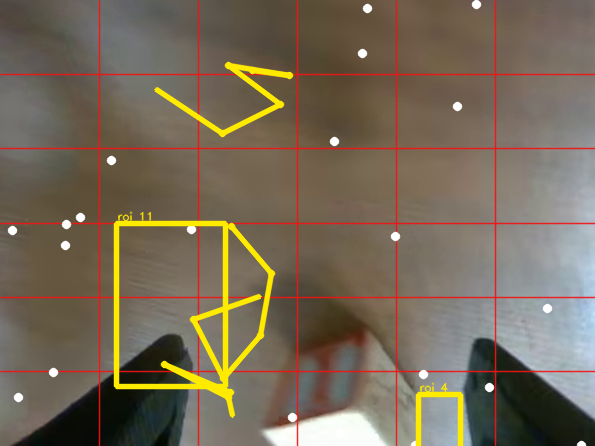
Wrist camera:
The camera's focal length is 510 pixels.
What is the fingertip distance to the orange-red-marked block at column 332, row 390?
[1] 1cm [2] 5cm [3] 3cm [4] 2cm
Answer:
[2] 5cm
